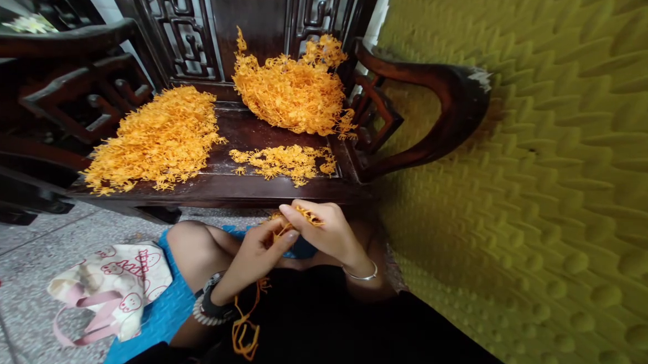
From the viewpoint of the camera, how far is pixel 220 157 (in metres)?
0.39

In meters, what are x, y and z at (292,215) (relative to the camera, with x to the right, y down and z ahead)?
(-0.035, 0.049, 0.193)

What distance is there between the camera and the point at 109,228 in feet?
1.50

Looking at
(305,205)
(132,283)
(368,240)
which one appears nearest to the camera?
(305,205)

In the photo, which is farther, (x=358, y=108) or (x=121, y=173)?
(x=358, y=108)

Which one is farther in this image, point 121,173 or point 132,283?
point 132,283

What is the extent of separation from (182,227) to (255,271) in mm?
424

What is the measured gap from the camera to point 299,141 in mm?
489

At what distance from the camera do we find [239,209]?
626 mm

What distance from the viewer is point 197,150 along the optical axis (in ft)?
1.07

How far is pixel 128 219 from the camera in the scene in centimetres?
49.5

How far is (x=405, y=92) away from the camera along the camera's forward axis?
42.6 centimetres

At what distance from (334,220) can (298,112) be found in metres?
0.38

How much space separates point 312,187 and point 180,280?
0.53 m

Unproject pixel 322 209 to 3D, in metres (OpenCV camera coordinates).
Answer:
(-0.002, 0.042, 0.206)

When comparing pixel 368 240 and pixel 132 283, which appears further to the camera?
pixel 368 240

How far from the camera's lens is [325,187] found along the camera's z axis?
1.288 ft

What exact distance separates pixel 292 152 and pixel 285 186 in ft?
0.38

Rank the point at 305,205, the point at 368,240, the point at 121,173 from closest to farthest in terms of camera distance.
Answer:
the point at 305,205 < the point at 121,173 < the point at 368,240

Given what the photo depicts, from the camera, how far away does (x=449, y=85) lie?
238 mm

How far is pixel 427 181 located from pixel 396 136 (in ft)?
0.58

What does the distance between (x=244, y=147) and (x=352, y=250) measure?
39.0 cm

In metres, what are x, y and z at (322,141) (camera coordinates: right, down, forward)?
(-0.007, -0.152, 0.508)
